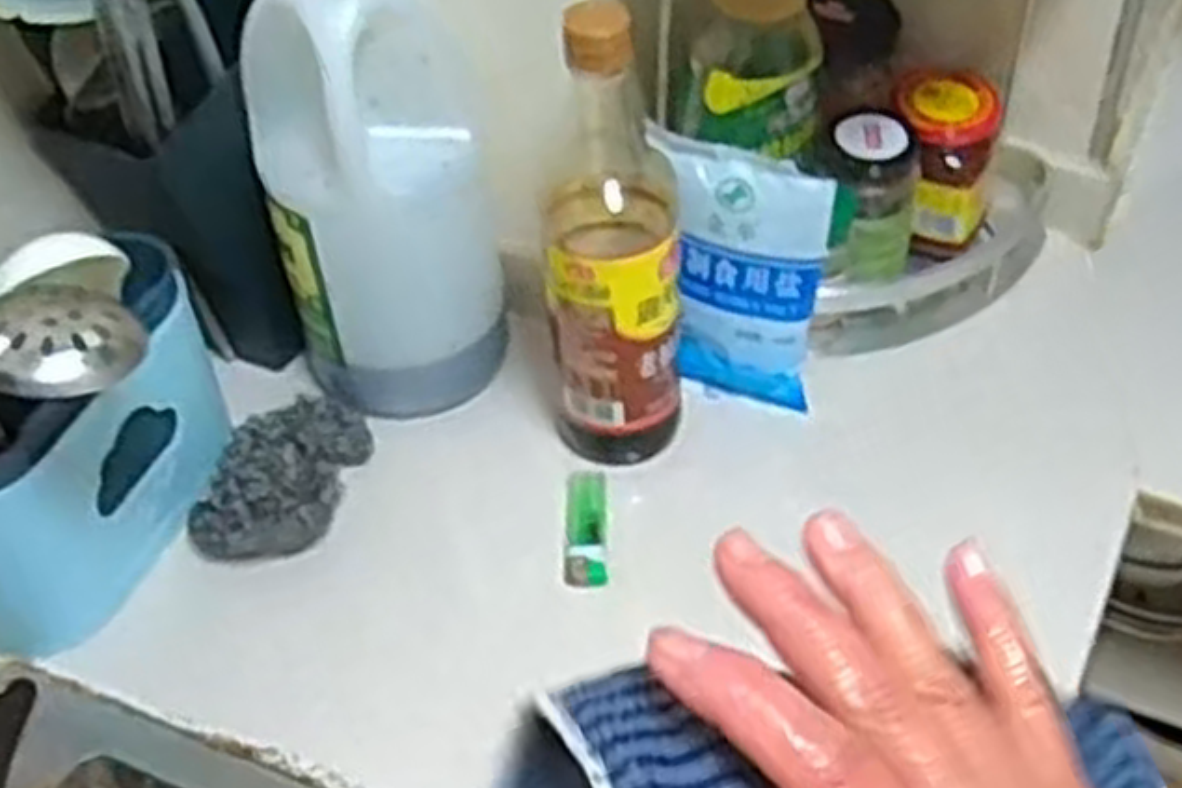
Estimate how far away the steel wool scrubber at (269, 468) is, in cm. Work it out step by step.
Endpoints: (325, 395), (229, 563)
True size ≈ 10.8 cm
Apparent size = √((325 − 229)² + (563 − 395)²) = 193 px
Focal length ≈ 1420 px
Distance from the camera = focal length × true size / apparent size = 1420 × 10.8 / 193 = 79.5 cm
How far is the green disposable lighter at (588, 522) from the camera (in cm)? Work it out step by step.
Endpoints: (585, 470), (585, 589)
True size ≈ 6.7 cm
Apparent size = 589 − 470 = 119 px
Distance from the camera = focal length × true size / apparent size = 1420 × 6.7 / 119 = 79.9 cm
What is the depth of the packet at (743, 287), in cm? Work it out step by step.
Endpoints: (743, 151), (743, 396)
True size ≈ 14.3 cm
Apparent size = 396 − 151 = 245 px
Distance from the camera = focal length × true size / apparent size = 1420 × 14.3 / 245 = 82.9 cm
